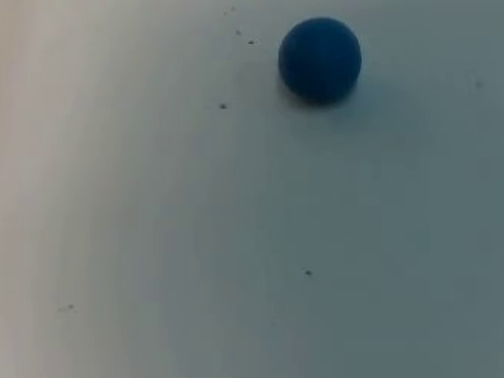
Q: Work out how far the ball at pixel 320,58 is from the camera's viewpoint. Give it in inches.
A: About 18.2 inches
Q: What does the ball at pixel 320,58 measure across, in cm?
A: About 4.3 centimeters
